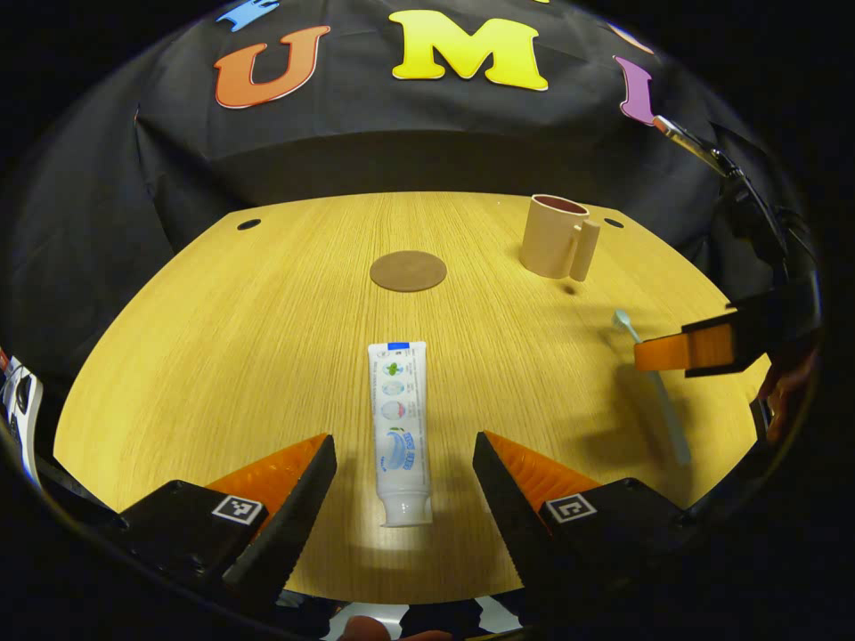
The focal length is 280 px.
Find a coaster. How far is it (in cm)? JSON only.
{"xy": [408, 271], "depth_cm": 30.1}
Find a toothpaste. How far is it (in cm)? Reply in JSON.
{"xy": [402, 427], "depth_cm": 15.7}
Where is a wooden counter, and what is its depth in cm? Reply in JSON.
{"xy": [215, 356], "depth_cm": 21.3}
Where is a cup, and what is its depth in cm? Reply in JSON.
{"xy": [554, 237], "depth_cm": 26.1}
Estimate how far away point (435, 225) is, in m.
0.398
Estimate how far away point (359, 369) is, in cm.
20.9
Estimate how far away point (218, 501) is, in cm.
6.0
